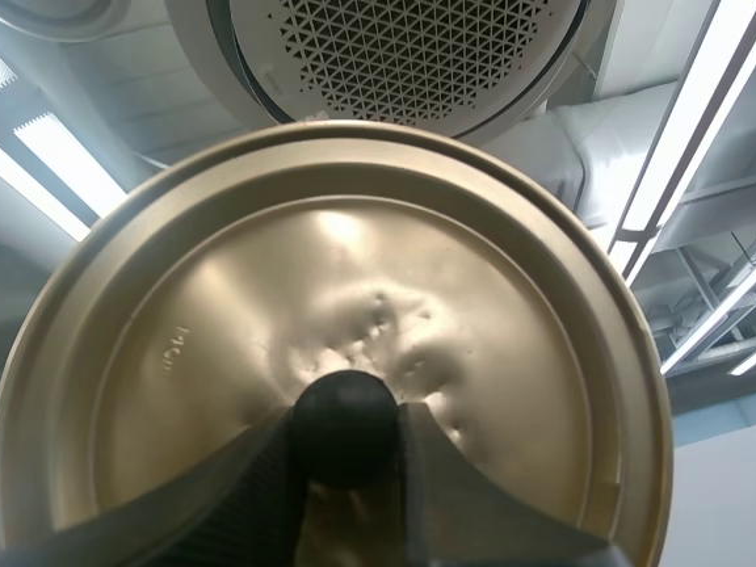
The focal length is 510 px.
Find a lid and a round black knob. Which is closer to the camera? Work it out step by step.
Lid: at (301, 252), depth ≈ 14.7 cm
Round black knob: at (344, 429), depth ≈ 12.1 cm
Depths: 12.1 < 14.7
Answer: round black knob
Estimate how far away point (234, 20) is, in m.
1.046
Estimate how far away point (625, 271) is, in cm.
238.4
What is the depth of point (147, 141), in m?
2.132
